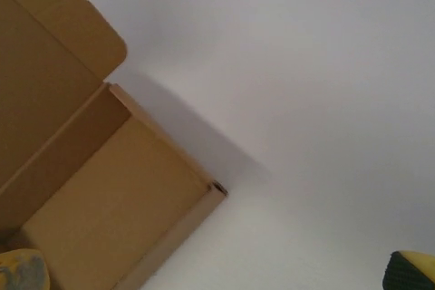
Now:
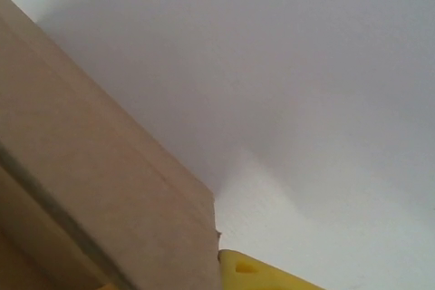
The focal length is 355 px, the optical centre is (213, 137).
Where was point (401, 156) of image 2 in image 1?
[429, 95]
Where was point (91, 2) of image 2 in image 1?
[166, 50]
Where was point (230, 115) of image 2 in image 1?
[284, 98]
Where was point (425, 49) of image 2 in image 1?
[416, 21]
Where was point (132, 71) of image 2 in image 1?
[202, 86]
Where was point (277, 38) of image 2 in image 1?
[305, 40]
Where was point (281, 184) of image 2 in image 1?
[338, 139]
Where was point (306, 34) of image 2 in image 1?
[326, 33]
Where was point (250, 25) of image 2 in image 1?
[283, 37]
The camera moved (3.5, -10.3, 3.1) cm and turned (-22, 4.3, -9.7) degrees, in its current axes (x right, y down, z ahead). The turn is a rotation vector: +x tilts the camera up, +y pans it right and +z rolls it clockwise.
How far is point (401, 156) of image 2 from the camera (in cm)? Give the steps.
Match in image 1: (429, 95)
Lens distortion: small
With the camera's turn undone = (429, 95) rotated by (22, -4.3, 9.7) degrees = (430, -12)
Disparity in y = -12 - 156 = -168 px
Pixels from centre = -12 - 137 = -149 px
Depth = (focal length * move down - pixels from centre * move ahead) / disparity = (355 * (-10.3) - (-149) * 3.1) / (-168) = (-3656.5 - (-461.9)) / (-168) = -3194.6 / (-168) = 19.0 cm
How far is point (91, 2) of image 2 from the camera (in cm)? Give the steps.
Match in image 1: (166, 50)
Lens distortion: small
With the camera's turn undone = (166, 50) rotated by (22, -4.3, 9.7) degrees = (158, -132)
Disparity in y = -132 - 2 = -134 px
Pixels from centre = -132 - 137 = -269 px
Depth = (focal length * move down - pixels from centre * move ahead) / disparity = (355 * (-10.3) - (-269) * 3.1) / (-134) = (-3656.5 - (-833.9)) / (-134) = -2822.6 / (-134) = 21.1 cm
